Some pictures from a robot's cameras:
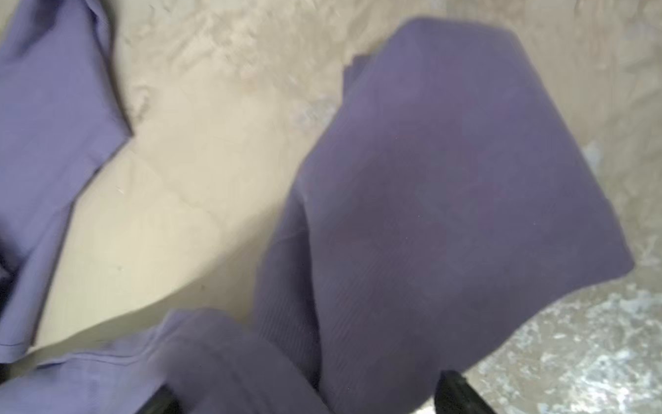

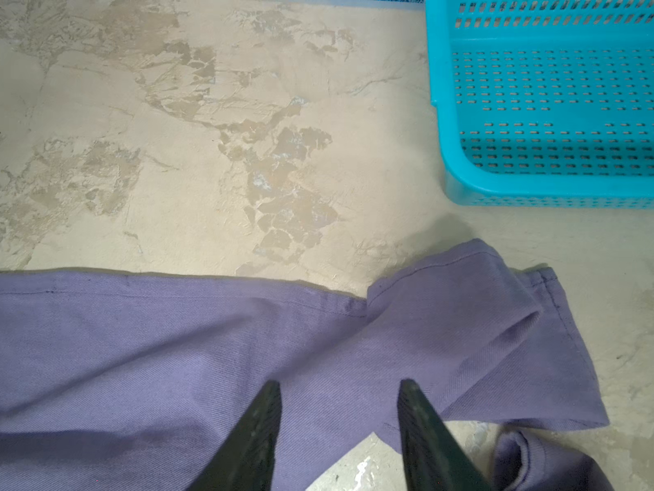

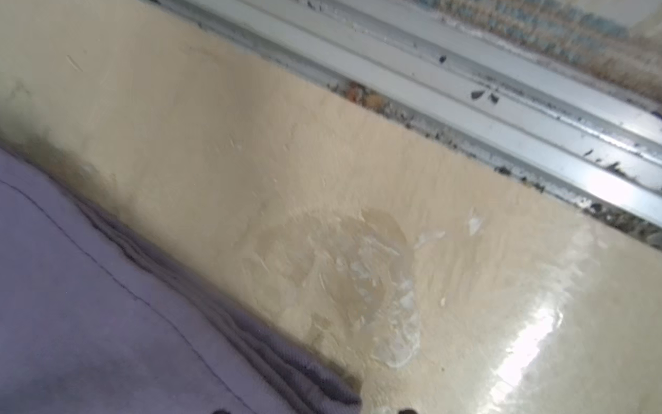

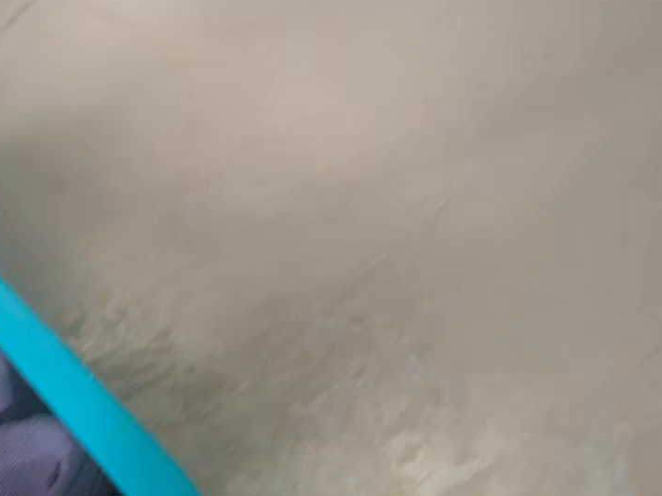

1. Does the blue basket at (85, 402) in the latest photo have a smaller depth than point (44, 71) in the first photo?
yep
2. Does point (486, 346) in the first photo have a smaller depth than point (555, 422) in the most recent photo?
yep
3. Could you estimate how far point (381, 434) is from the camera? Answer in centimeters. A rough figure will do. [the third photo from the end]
22
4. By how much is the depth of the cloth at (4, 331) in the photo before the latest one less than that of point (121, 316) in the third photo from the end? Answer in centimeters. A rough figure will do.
12
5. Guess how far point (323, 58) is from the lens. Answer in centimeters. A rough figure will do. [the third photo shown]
17
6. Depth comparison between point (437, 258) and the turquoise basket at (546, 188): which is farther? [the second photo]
point (437, 258)
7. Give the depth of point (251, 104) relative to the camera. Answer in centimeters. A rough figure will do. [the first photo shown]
20
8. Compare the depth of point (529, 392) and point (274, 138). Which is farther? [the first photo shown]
point (274, 138)
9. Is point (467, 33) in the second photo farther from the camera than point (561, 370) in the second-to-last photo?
yep
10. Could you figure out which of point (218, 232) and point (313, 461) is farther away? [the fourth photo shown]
point (218, 232)
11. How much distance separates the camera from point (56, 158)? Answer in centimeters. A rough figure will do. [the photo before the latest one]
16
